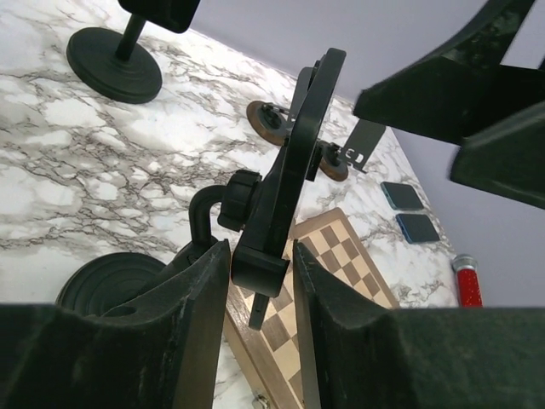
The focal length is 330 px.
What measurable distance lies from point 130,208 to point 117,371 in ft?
1.065

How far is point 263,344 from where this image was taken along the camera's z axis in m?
0.337

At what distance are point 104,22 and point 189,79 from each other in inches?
5.19

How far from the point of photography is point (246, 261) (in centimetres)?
12.9

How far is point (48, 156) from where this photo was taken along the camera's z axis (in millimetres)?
319

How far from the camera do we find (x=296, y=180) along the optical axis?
0.345 feet

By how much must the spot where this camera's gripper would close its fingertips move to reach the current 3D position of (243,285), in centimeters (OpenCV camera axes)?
(-0.7, 1.3, -1.3)

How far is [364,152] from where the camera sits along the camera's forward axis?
609 millimetres

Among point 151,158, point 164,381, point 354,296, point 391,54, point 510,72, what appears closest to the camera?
point 164,381

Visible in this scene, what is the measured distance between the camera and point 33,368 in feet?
0.106

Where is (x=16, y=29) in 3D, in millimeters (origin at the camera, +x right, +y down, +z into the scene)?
(-285, -198, 365)

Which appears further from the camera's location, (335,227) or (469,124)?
(335,227)

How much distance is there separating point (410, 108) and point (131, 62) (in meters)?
0.374

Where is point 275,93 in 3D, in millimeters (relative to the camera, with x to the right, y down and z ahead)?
(1, -228, 659)

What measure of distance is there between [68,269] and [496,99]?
0.337m

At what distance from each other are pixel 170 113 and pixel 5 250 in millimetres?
258

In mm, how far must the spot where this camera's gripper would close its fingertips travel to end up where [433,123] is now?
129

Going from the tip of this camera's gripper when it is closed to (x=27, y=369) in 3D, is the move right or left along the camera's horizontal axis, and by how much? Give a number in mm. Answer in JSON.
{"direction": "left", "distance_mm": 17}

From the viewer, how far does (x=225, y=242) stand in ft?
0.477

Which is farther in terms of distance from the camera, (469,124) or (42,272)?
(42,272)

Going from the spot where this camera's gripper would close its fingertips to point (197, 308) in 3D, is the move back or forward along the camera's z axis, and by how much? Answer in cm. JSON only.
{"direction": "back", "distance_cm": 6.7}

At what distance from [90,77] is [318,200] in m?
0.371

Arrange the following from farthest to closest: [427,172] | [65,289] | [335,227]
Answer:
[427,172] > [335,227] > [65,289]

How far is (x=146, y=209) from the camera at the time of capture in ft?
1.172

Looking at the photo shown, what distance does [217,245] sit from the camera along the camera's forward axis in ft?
0.449

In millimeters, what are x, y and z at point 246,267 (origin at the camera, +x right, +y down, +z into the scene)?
(-11, 23, 130)

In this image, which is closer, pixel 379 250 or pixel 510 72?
pixel 510 72
